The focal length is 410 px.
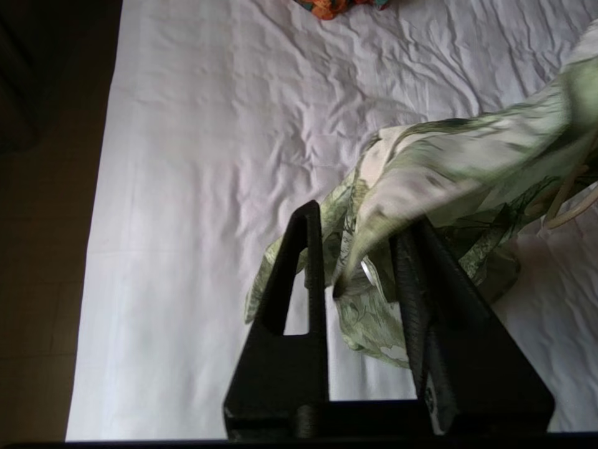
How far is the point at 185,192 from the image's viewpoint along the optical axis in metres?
0.686

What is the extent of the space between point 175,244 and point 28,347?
2.542ft

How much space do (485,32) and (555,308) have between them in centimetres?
64.2

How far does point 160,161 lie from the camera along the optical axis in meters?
0.704

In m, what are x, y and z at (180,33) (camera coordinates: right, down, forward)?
(-0.236, -0.382, 0.815)

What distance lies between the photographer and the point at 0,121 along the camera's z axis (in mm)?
1234

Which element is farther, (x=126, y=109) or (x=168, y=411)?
(x=126, y=109)

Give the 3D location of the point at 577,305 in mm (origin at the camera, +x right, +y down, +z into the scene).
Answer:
(492, 143, 678)

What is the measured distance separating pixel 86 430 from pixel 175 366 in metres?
0.132

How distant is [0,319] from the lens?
113.8 cm

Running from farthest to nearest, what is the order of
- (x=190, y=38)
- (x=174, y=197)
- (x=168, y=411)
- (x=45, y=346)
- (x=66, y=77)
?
(x=66, y=77) → (x=45, y=346) → (x=190, y=38) → (x=174, y=197) → (x=168, y=411)

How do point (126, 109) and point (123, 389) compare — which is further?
point (126, 109)

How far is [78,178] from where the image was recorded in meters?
1.322

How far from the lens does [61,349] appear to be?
1119mm

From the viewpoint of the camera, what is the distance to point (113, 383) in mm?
557

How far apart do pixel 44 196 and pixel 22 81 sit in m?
0.379

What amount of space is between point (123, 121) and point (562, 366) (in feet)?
2.832

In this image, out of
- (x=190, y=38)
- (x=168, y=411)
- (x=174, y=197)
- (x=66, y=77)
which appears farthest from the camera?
(x=66, y=77)

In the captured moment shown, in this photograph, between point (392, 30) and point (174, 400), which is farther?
point (392, 30)

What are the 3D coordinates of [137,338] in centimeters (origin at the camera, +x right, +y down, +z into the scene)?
(-23.2, 16.5, 58.4)

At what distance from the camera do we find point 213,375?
57.5 cm

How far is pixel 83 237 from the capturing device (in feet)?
4.118

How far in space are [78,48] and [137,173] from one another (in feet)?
3.742
